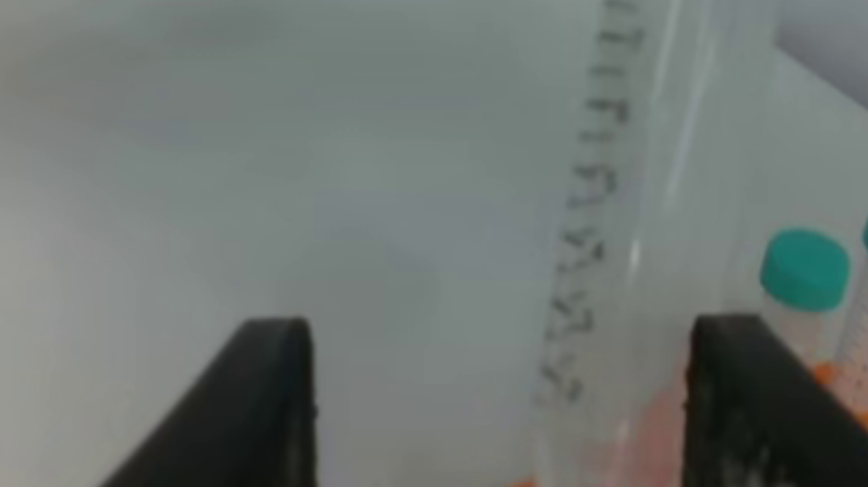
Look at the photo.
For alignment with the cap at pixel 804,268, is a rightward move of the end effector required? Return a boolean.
True
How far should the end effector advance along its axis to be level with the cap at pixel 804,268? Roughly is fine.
8 inches more.
